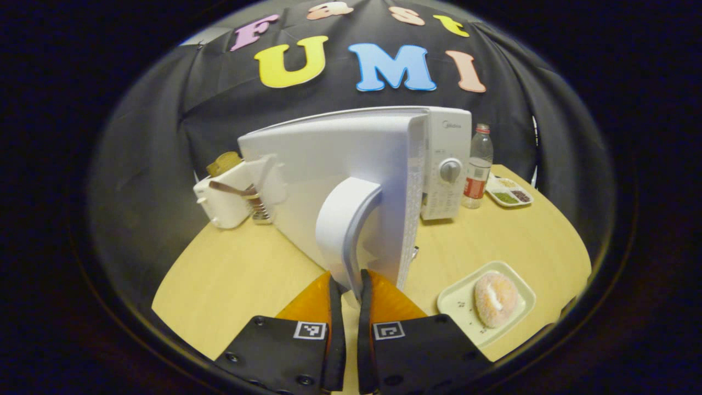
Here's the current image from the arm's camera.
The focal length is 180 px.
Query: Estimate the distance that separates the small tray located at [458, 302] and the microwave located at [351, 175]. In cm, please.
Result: 28.3 centimetres
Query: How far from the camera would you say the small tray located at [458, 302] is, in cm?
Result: 19.6 centimetres
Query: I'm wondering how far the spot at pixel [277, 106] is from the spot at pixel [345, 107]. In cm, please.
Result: 30.3 centimetres
